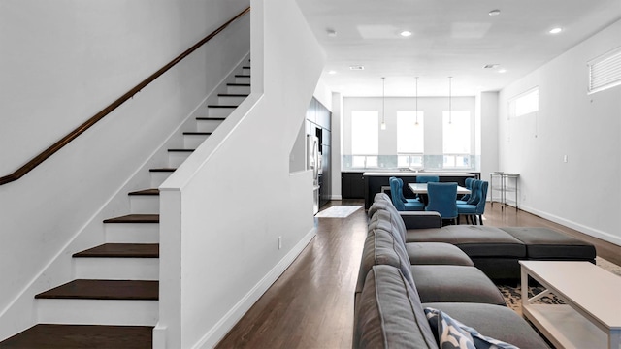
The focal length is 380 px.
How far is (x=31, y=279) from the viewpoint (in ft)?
7.75

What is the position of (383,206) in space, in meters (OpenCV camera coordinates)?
(0.63, 0.28, 3.23)

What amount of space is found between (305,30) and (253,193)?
297 centimetres

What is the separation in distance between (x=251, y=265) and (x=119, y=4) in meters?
2.43

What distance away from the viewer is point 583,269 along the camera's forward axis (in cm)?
276

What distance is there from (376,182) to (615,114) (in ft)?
15.6

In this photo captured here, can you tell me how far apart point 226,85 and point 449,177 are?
571 centimetres

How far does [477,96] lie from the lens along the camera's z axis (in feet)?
36.3

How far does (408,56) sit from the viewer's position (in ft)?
23.2

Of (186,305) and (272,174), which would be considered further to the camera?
(272,174)

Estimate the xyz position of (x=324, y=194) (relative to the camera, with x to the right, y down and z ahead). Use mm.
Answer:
(379, 536, 10180)

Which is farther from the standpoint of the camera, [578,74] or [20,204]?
[578,74]

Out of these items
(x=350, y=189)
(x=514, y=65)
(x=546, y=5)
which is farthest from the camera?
(x=350, y=189)

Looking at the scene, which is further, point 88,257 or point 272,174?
point 272,174

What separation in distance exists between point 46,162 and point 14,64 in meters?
0.62

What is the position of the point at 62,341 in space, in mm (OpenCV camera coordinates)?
(-1417, 957, 2160)

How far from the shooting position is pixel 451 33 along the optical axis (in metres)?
5.72

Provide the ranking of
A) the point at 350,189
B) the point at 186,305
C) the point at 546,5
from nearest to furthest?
the point at 186,305, the point at 546,5, the point at 350,189

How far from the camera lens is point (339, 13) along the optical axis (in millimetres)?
4930

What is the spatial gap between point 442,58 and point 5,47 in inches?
266

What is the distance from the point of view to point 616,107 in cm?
524

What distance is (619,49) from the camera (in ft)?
17.0

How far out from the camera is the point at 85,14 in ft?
9.09
